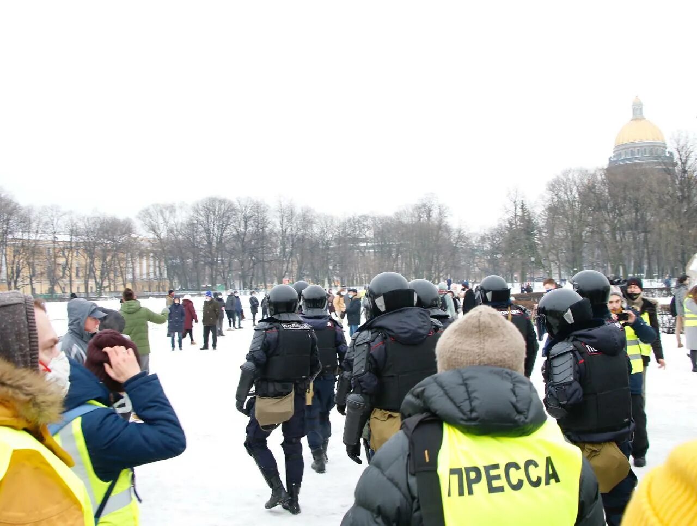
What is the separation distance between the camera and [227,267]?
79.7 meters

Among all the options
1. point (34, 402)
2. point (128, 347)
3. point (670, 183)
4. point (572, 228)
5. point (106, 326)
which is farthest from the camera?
point (572, 228)

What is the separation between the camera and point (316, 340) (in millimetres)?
6594

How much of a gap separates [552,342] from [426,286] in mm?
2738

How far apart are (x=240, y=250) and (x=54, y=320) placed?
141 feet

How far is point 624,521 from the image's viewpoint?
0.93 m

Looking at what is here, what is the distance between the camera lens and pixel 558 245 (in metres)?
62.7

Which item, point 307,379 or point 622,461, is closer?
point 622,461

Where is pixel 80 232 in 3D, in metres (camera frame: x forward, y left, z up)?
(74.50, 32.92, 3.72)

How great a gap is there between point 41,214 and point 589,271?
7300cm

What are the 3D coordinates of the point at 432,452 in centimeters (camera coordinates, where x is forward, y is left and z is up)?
(194, -27, -61)

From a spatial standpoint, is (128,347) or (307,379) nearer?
(128,347)

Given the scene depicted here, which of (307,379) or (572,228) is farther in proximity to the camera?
(572,228)

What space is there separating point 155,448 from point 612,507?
11.7 ft

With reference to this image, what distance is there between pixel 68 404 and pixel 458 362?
152 centimetres

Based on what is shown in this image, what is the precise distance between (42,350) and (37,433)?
2.25ft

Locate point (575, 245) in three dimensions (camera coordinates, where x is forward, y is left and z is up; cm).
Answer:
(6041, -2262, 176)

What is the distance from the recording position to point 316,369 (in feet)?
21.3

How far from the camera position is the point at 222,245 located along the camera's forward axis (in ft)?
255

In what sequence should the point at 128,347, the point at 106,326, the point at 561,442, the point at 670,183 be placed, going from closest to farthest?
the point at 561,442, the point at 128,347, the point at 106,326, the point at 670,183

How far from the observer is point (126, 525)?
2561mm

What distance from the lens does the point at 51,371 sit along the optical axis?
226cm

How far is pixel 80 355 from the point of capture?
18.0ft
